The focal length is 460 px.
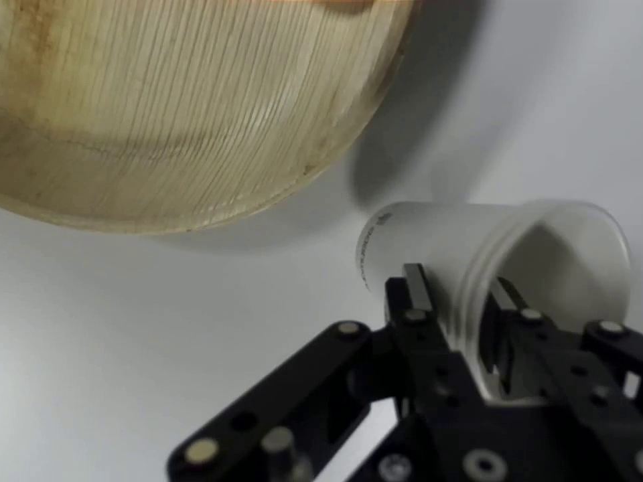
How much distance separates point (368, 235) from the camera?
0.785 feet

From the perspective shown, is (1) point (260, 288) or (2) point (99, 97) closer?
(2) point (99, 97)

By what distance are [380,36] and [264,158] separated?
0.230ft

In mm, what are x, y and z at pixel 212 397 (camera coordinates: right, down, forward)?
(-74, 107, 321)

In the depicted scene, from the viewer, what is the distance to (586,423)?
0.076 meters

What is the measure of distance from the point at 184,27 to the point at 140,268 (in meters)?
0.144

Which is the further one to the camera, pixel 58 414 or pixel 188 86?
pixel 58 414

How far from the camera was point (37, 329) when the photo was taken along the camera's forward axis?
1.015 feet

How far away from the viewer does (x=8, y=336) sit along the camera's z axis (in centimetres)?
31.4

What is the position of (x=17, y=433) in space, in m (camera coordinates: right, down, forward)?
(-0.222, 0.142, 0.356)

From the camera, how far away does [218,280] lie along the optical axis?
0.279m

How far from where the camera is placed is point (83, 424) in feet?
1.131

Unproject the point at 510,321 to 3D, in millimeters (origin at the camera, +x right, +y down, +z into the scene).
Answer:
(52, 22, 123)

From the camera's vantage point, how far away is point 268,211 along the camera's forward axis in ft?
0.835

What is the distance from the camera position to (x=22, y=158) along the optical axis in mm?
217

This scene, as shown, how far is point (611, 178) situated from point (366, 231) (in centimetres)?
13.0

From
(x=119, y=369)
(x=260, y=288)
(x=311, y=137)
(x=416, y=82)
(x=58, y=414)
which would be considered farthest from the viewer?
(x=58, y=414)

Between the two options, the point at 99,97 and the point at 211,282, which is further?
the point at 211,282

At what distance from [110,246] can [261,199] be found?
0.122 metres

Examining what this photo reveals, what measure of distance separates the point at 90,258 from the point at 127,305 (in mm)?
36

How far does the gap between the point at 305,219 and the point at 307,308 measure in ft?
0.195

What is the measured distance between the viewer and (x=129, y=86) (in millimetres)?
210

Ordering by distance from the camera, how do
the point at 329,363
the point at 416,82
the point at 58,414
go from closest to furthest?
the point at 329,363 → the point at 416,82 → the point at 58,414
